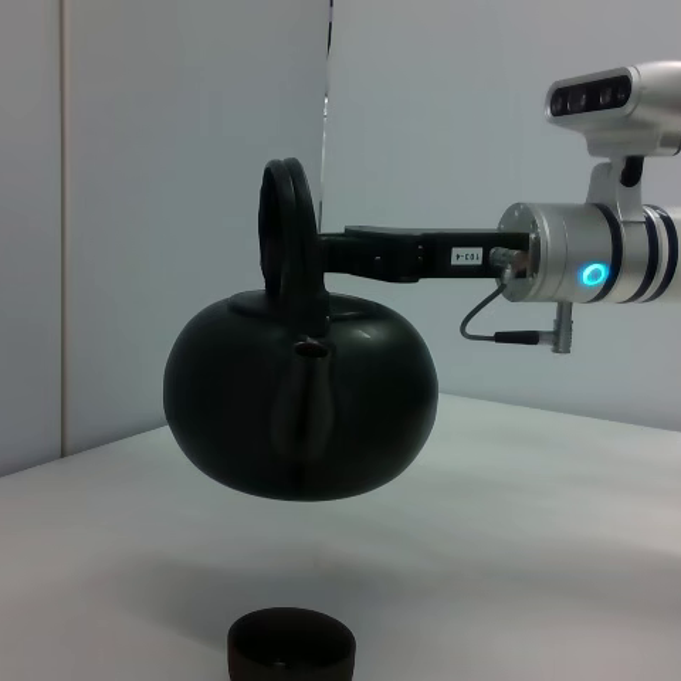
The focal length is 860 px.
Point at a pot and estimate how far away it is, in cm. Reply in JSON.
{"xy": [292, 644], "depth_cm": 34.7}
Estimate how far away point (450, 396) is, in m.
0.926
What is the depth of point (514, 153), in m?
0.863
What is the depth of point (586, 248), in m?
0.429
